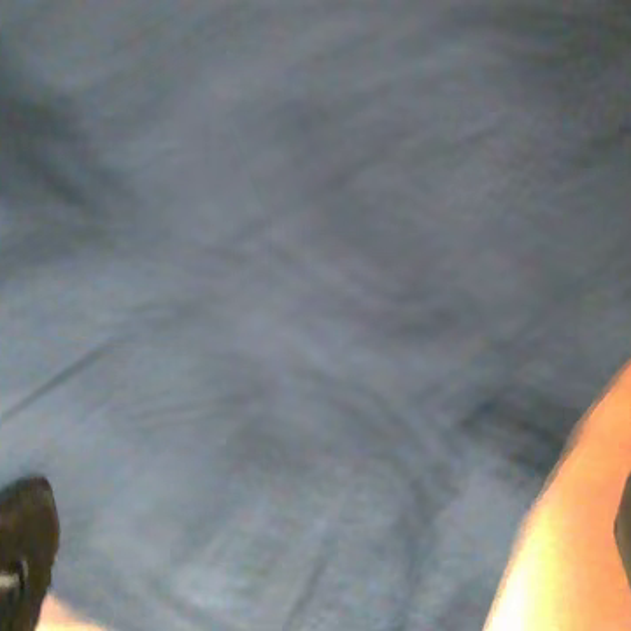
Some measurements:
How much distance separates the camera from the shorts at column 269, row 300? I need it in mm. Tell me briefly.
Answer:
Estimated at 306mm.
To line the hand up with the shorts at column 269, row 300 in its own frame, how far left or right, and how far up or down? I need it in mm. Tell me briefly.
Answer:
Move the gripper 36mm left and 50mm down.
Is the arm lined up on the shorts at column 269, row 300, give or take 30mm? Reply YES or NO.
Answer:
NO
